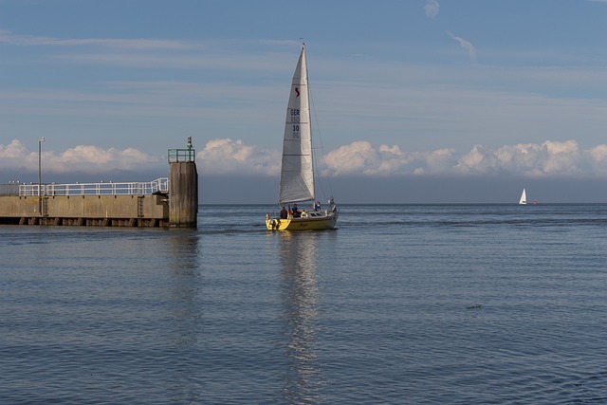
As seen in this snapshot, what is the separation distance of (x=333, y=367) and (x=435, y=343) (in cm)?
356

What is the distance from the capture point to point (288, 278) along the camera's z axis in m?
35.8

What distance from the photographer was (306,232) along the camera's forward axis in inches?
2876

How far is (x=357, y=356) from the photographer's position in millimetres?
19047

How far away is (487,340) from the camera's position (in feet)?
68.4

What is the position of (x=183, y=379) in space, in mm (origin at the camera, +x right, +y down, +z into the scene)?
(-2420, 3578, 17000)

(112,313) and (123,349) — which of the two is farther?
(112,313)

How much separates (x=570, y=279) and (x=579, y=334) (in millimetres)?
14393

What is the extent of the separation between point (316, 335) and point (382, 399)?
6331mm

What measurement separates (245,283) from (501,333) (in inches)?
555

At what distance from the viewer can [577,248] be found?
2277 inches

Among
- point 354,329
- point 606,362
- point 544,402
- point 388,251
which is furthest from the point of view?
point 388,251

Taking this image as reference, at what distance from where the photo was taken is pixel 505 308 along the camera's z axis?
86.5 ft

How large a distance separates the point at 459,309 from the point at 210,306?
7858 millimetres

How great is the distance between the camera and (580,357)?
18.8 meters

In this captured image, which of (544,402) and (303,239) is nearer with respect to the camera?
(544,402)

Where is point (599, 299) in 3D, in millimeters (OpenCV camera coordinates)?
(10046, 3279, 28562)

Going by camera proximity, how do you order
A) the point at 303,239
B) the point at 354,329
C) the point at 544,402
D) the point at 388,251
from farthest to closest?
the point at 303,239 > the point at 388,251 > the point at 354,329 > the point at 544,402

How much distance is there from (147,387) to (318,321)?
27.2ft

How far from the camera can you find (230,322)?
77.2 ft

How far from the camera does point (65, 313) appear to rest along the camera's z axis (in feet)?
83.4

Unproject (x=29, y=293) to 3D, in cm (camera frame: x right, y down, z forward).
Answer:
(-989, 329, 3047)
